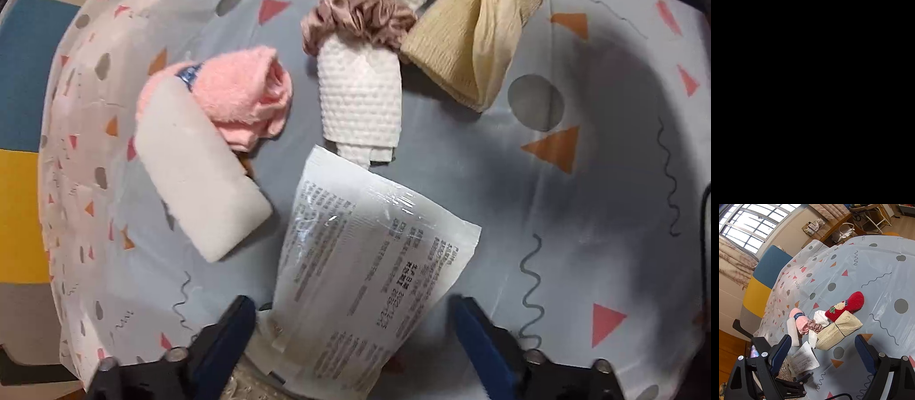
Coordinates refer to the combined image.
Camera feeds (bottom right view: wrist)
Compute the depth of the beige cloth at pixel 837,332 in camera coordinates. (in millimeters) 181 mm
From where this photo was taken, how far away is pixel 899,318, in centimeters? 11.8 cm
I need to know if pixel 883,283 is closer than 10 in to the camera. Yes
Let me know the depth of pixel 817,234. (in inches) 35.0 in
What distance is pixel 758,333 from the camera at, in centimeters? 97.3 cm
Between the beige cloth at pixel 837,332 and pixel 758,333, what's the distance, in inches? 46.6 in
